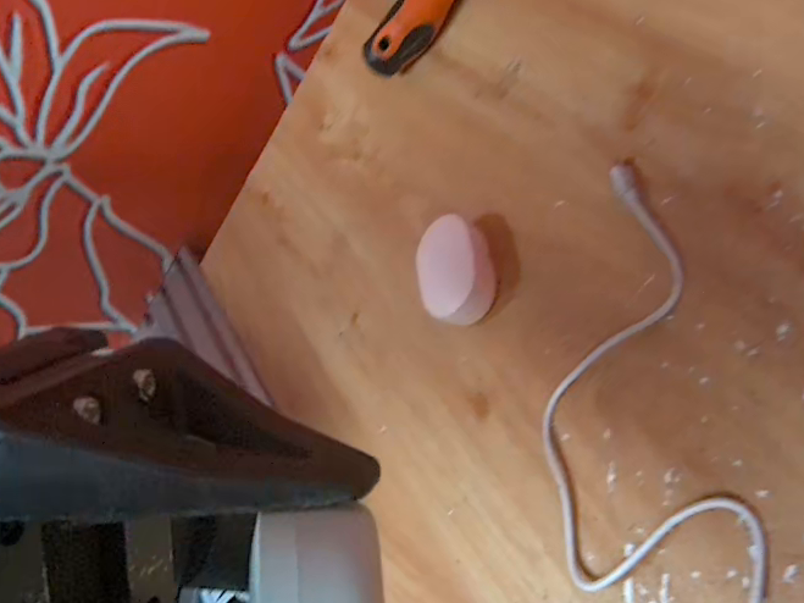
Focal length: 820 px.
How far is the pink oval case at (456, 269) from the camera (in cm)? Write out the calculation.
Actual size ≈ 6.2 cm
Opposite edges: (445, 214), (468, 326)
Apparent size = √((468 − 445)² + (326 − 214)²) = 114 px
Depth = focal length × actual size / apparent size = 820 × 6.2 / 114 = 44.6 cm
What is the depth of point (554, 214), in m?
0.442
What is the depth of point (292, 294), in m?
0.605
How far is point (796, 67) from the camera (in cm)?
36.6
